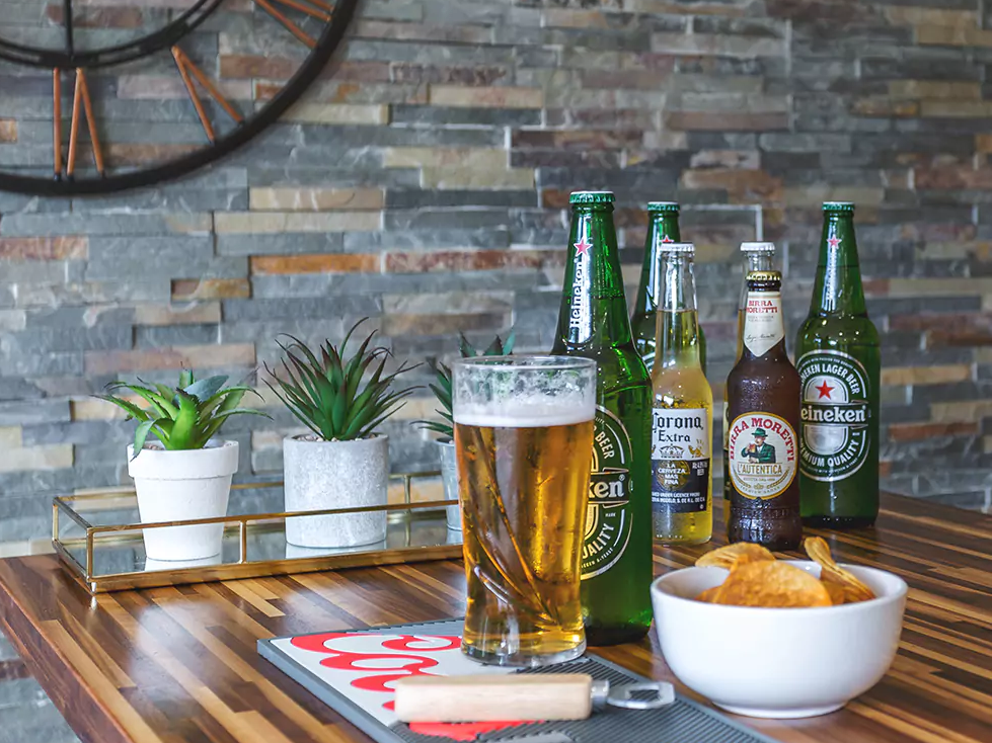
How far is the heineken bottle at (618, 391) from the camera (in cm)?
91.5
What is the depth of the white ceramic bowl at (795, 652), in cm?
71.0
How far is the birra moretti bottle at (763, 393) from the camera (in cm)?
111.0
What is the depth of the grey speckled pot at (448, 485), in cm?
129.8
